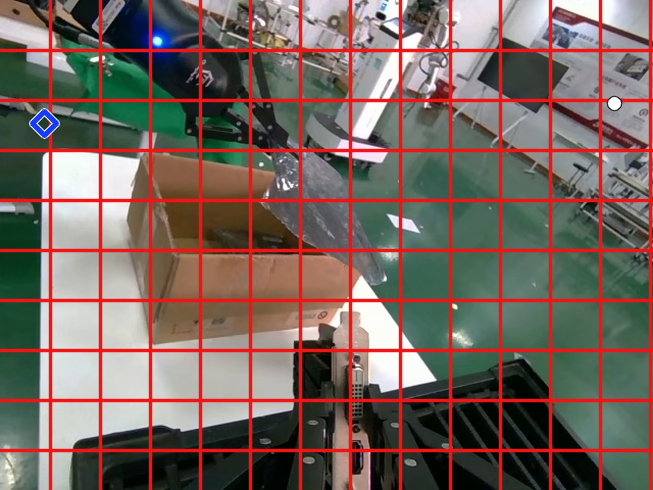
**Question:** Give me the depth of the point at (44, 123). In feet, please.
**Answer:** 7.3

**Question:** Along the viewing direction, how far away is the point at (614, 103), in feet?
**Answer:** 18.4

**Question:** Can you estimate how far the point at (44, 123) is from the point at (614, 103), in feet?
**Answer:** 22.1

